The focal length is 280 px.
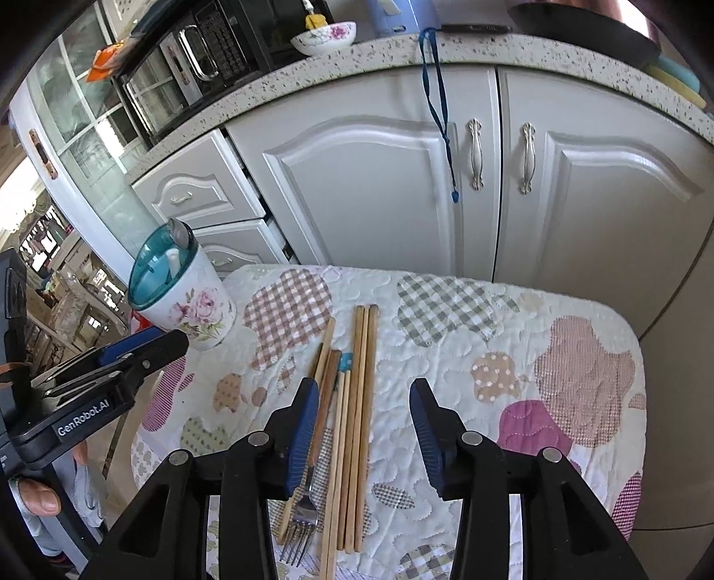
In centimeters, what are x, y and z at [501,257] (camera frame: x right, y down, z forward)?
(25.2, -10.6, 43.8)

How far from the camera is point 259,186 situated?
18.71 inches

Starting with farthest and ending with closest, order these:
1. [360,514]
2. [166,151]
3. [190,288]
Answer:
1. [166,151]
2. [190,288]
3. [360,514]

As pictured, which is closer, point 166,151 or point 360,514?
point 360,514

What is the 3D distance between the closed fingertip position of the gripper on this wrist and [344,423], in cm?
11.5

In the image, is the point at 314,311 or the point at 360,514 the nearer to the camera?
the point at 360,514

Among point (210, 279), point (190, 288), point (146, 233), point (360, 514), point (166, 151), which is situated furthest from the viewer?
point (146, 233)

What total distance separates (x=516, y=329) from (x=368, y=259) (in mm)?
379

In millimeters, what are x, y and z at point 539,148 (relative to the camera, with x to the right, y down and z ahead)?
(233, -219, 250)

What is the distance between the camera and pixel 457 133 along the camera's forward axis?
0.934 feet

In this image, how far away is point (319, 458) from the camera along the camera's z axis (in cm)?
21.6

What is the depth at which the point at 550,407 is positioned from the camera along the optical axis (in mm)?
186

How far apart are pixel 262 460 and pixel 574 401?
246 millimetres

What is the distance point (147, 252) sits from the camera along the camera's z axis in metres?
0.288

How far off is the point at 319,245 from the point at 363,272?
284 millimetres

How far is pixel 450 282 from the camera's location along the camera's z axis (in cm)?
28.8

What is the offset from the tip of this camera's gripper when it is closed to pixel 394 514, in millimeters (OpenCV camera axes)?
(25, 118, 45)

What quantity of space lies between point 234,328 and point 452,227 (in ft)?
1.215

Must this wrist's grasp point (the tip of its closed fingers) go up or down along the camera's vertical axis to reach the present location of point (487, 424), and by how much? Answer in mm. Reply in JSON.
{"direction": "down", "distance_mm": 52}

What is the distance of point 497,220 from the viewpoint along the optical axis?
0.378 meters

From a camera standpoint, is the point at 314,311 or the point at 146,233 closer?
the point at 314,311

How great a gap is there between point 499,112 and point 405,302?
273 millimetres

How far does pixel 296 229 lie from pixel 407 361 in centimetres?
42.0

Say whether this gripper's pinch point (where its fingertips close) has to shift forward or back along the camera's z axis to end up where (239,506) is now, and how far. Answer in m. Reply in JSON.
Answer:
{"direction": "back", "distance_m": 0.080}

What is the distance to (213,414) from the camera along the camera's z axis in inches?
10.54

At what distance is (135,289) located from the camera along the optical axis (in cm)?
26.8

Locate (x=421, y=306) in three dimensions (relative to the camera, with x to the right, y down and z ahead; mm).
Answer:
(63, -11, 281)
